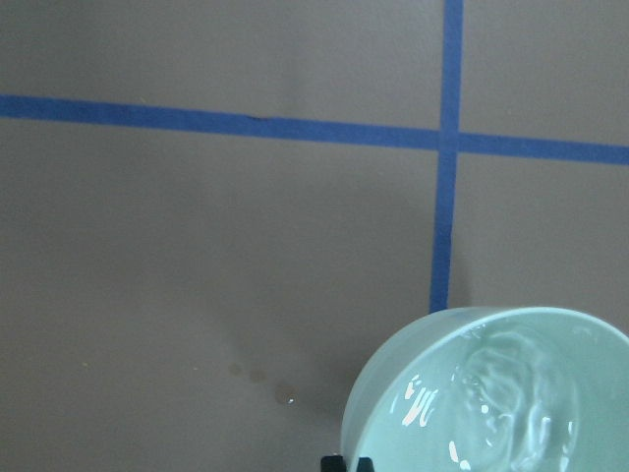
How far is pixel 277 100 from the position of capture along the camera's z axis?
0.22 metres

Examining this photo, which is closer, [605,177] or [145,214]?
[145,214]

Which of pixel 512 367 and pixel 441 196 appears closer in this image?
pixel 512 367

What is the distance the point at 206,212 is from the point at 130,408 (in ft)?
0.33

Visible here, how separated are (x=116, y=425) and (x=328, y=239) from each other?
0.14 m

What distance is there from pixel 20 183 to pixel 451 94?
0.682 ft

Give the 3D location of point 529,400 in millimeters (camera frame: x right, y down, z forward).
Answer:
(98, 74, 208)

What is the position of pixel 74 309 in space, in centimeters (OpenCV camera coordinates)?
(-11.3, 3.4, 21.5)

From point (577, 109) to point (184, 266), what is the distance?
213 mm

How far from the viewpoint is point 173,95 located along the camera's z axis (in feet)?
0.69

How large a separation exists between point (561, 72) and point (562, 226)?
7.8cm

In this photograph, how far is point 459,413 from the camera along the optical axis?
211mm

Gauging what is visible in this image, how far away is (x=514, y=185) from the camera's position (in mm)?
232

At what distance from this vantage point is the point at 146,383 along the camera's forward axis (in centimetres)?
22.0

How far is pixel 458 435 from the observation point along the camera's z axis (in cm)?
21.1

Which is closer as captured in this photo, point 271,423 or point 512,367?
point 512,367

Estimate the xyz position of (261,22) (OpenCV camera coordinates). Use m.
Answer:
(-0.025, -0.101, 0.213)

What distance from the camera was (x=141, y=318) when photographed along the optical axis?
218 mm

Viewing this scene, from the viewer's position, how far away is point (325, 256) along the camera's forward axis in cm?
22.5

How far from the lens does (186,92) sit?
0.21m

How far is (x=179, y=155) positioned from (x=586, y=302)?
222 millimetres
